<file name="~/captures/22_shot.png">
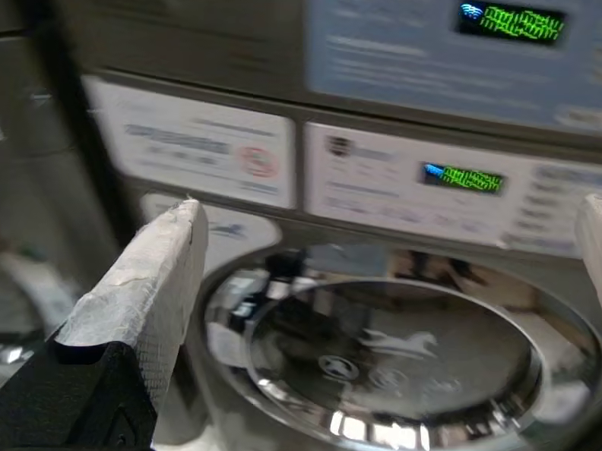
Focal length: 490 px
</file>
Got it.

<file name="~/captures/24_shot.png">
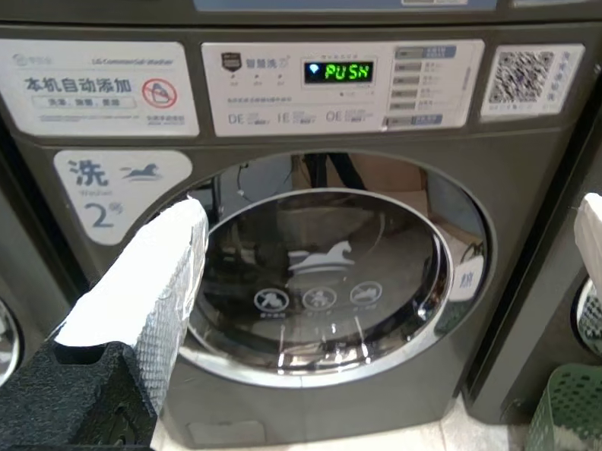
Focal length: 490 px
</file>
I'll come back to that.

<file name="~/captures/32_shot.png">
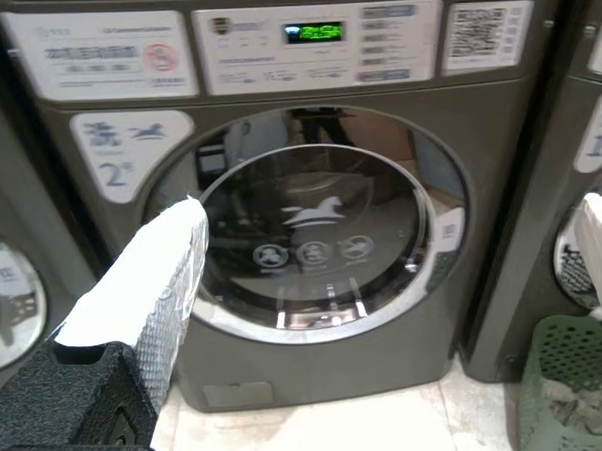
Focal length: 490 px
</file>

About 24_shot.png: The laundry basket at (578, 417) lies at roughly 105.2 cm from the camera.
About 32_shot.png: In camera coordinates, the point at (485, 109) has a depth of 68.7 cm.
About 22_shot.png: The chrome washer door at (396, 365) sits 70.4 cm from the camera.
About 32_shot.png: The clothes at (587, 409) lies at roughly 107.6 cm from the camera.
